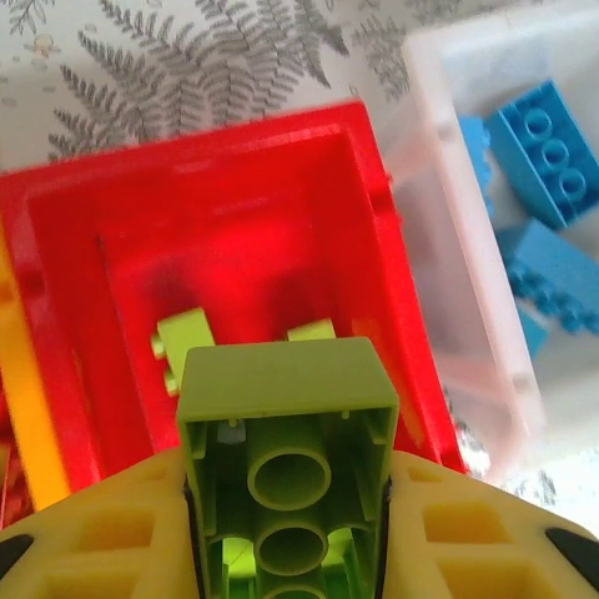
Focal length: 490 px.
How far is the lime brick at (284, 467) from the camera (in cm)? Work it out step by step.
True span ≈ 3.0 cm
Edge pixels: (186, 467), (388, 467)
Span in pixels = 388 - 186 = 202 px
Distance = focal length * true span / span in pixels = 490 * 3.0 / 202 = 7.3 cm
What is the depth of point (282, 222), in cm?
23.0
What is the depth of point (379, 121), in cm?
24.1
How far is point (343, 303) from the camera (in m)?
0.214
